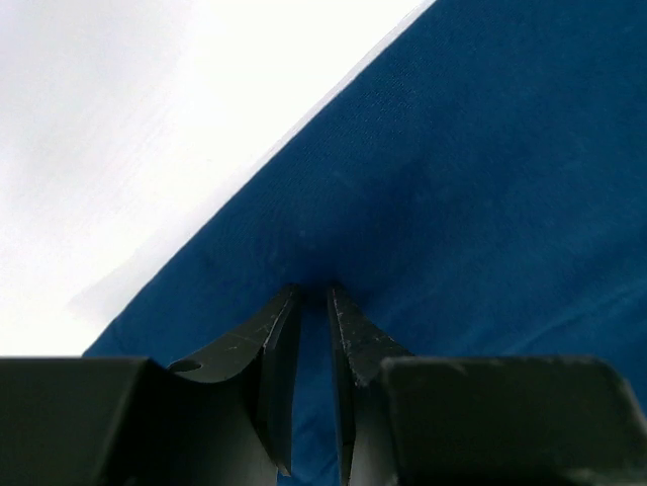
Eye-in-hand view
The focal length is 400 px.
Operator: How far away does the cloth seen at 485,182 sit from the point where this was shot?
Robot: 13.0 cm
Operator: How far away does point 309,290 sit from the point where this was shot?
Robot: 15.8 cm
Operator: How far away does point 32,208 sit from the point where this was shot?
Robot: 17.5 cm
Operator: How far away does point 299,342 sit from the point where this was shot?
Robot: 16.3 cm
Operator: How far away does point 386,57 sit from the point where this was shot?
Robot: 12.1 cm
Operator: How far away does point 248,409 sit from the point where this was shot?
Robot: 6.5 cm
